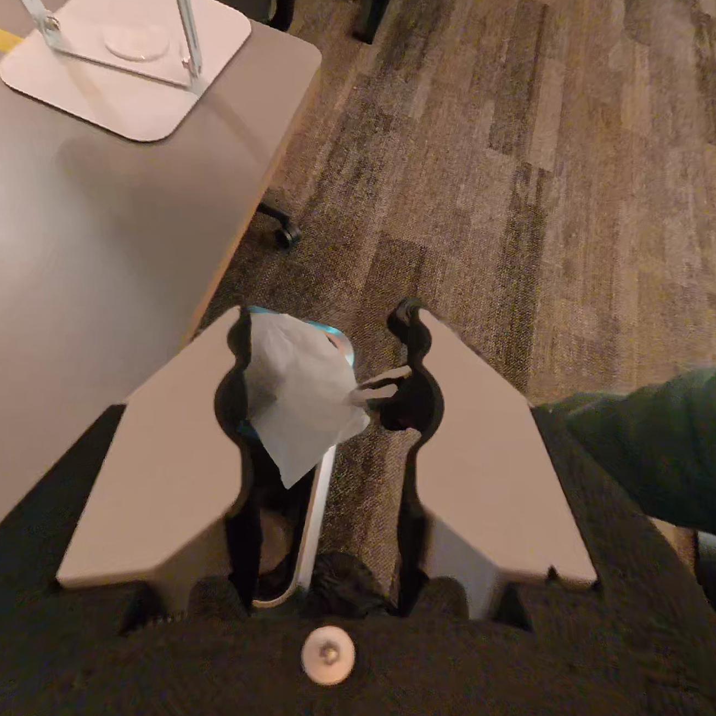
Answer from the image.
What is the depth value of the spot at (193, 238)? 1.2 feet
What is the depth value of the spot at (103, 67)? 1.4 feet
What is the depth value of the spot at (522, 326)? 4.2 feet
